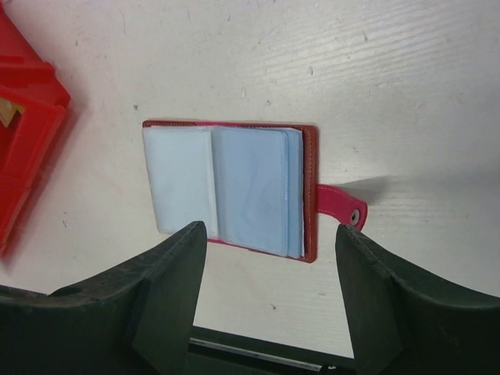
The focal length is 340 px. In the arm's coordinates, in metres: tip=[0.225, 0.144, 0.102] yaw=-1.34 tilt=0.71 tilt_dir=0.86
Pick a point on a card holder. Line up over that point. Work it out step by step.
Card holder: at (326, 199)
Where the gripper would land: (336, 173)
Offset right in the picture ~ -0.006 m
Offset up in the picture ~ -0.019 m
Picture right, in the arm's axes = (cos(yaw), sin(yaw)) = (cos(-1.34), sin(-1.34)) = (0.229, -0.973)
Picture up, in the arm's axes = (-sin(yaw), cos(yaw)) = (0.973, 0.229)
Move = offset right * picture right + offset up * picture up = -0.006 * (0.229, -0.973) + (-0.019) * (0.973, 0.229) = (-0.020, 0.001) m
Target = tip + move = (0.225, 0.144) + (-0.020, 0.001) = (0.205, 0.145) m
Distance to move = sqrt((-0.020)**2 + 0.001**2) = 0.02002 m
Lined up before the move (within 0.02 m)? 0.02002 >= 0.02, so no
